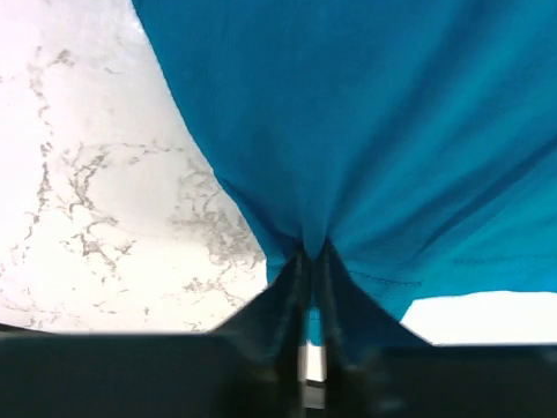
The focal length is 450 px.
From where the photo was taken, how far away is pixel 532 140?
0.388 ft

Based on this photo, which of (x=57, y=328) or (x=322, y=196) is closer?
(x=322, y=196)

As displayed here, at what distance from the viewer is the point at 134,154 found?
12.6 cm

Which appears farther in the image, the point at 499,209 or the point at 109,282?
the point at 109,282

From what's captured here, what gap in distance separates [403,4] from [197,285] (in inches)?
4.48

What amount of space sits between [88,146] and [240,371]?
0.343 ft

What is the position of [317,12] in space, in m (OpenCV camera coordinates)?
(0.009, -0.044, 0.099)

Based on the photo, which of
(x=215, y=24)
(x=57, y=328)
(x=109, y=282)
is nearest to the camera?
(x=215, y=24)

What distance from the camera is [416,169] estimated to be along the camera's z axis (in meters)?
0.124

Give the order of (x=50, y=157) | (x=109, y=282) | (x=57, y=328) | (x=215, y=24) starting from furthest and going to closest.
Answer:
(x=57, y=328), (x=109, y=282), (x=50, y=157), (x=215, y=24)

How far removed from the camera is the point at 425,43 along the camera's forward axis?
0.102 meters

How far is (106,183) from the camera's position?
0.134 meters

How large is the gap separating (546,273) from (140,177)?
0.139 m

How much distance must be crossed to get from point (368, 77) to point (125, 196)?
7.8cm

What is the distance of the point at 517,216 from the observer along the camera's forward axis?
0.438ft

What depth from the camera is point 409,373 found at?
3.2cm

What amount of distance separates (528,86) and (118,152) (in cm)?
10.9

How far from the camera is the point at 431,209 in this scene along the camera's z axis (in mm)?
134

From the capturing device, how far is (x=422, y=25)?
0.100m

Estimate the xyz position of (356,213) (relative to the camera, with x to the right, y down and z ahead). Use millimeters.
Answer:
(23, 1, 133)

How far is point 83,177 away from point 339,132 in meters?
0.073

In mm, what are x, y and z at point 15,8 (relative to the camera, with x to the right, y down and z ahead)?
(-57, -43, 101)

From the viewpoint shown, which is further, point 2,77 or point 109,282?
point 109,282
